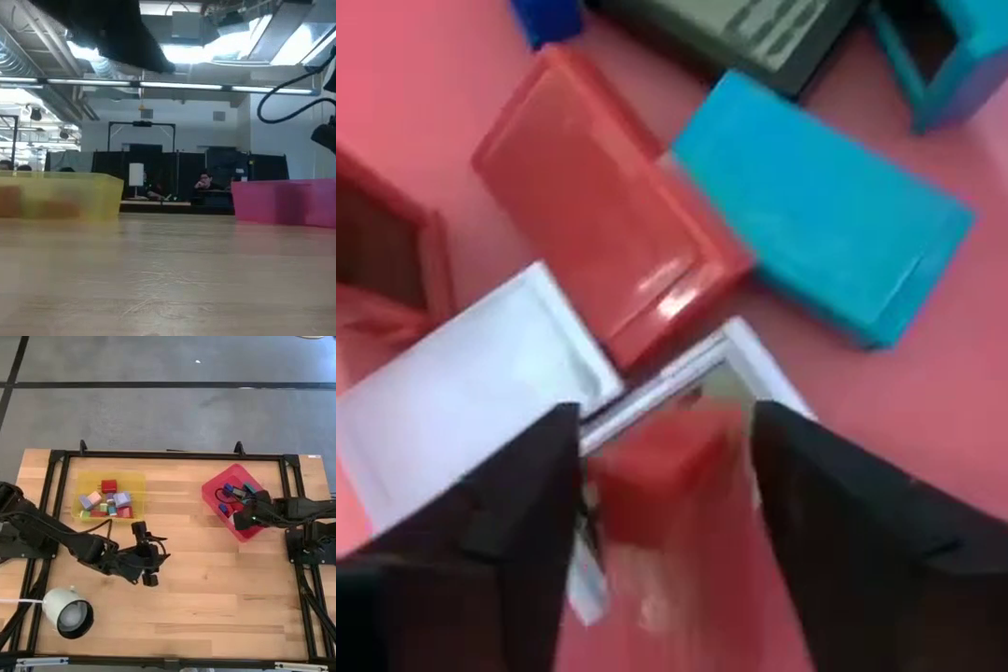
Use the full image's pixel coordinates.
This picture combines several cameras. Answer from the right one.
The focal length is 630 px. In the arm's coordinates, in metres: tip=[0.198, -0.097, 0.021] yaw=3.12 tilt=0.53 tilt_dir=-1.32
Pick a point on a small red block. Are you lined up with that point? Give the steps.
Small red block: at (657, 498)
Going straight down, the gripper lands at: (676, 428)
Gap right in the image ≈ -0.003 m
Gap up in the image ≈ -0.011 m
Image right, in the arm's axes = (cos(yaw), sin(yaw)) = (cos(3.12), sin(3.12)) = (-1.000, 0.022)
Image up, in the arm's axes = (-sin(yaw), cos(yaw)) = (-0.022, -1.000)
Move = gap right × image right + gap up × image up = -0.003 × (-1.000, 0.022) + (-0.011) × (-0.022, -1.000) = (0.003, 0.011) m
Goal = tip + move = (0.198, -0.097) + (0.003, 0.011) = (0.201, -0.086) m
Length of the move = √(0.003² + 0.011²) = 0.011 m
Lined up (within 0.02 m)? 0.011 < 0.02, so yes
